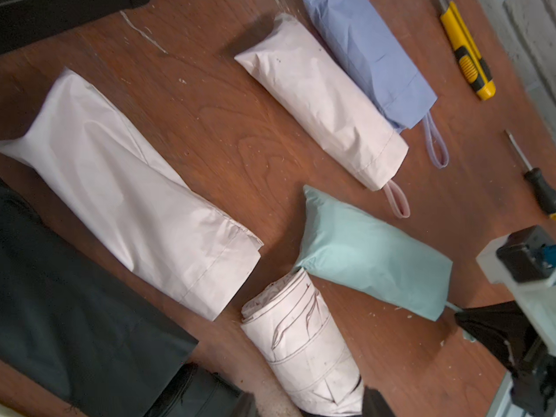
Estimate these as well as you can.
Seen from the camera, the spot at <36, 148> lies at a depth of 7.5 inches.
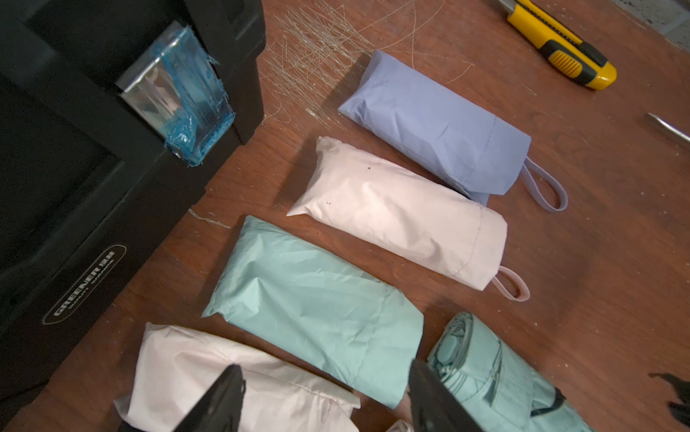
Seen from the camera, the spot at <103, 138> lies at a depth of 4.6 inches.
